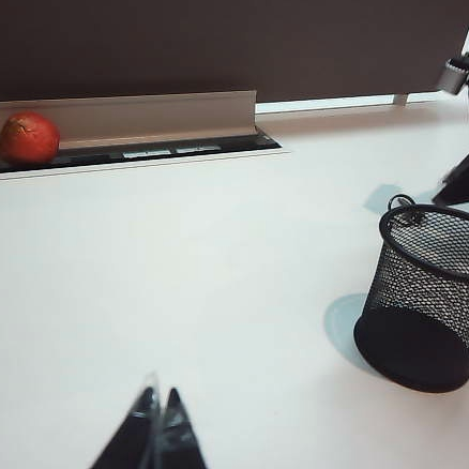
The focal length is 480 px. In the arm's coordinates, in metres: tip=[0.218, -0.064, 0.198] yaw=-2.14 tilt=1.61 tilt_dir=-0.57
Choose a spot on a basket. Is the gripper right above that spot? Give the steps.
Basket: pixel (442, 282)
Going straight down, the gripper lands: below the image
Offset right in the image ≈ 0.147 m
Offset up in the image ≈ 0.168 m
Image right, in the arm's axes = (cos(yaw), sin(yaw)) = (cos(-2.14), sin(-2.14)) = (-0.539, -0.842)
Image up, in the arm's axes = (-sin(yaw), cos(yaw)) = (0.842, -0.539)
Move = offset right × image right + offset up × image up = 0.147 × (-0.539, -0.842) + 0.168 × (0.842, -0.539) = (0.062, -0.214) m
Goal = tip + move = (0.218, -0.064) + (0.062, -0.214) = (0.280, -0.278) m
Length of the move = √(0.062² + (-0.214)²) = 0.223 m
Lined up (within 0.02 m)? 0.223 ≥ 0.02, so no
